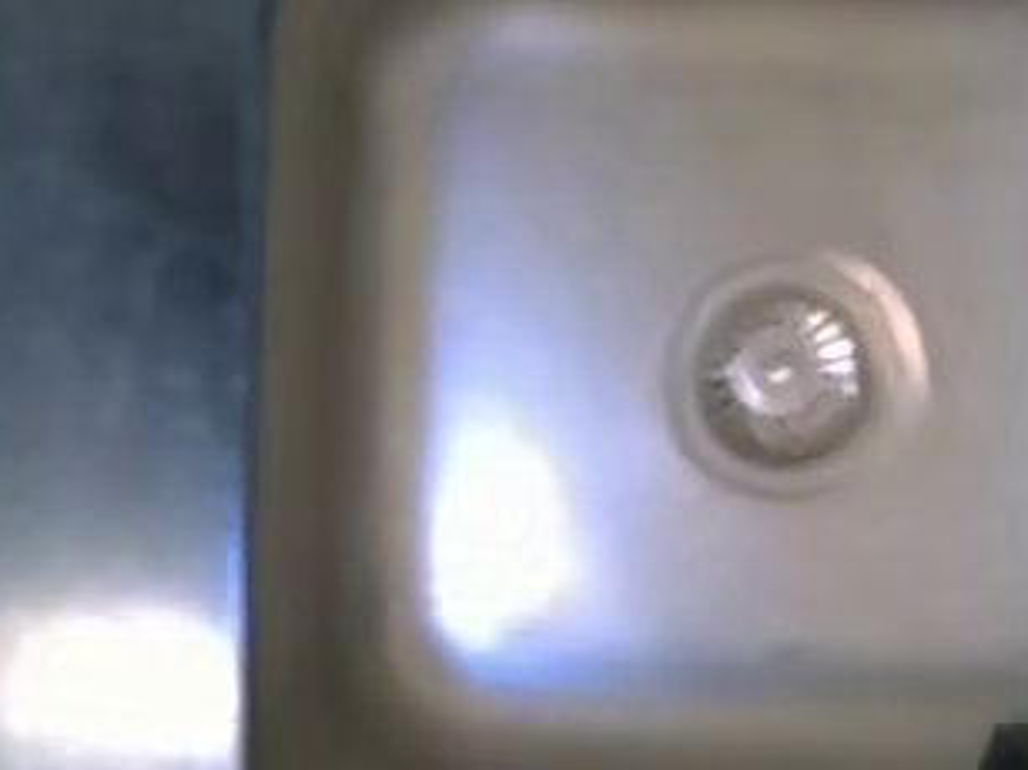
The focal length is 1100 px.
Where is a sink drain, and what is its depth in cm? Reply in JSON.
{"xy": [795, 366], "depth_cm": 33.5}
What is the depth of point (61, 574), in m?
0.344
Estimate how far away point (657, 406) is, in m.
0.337
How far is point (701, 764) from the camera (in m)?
0.341
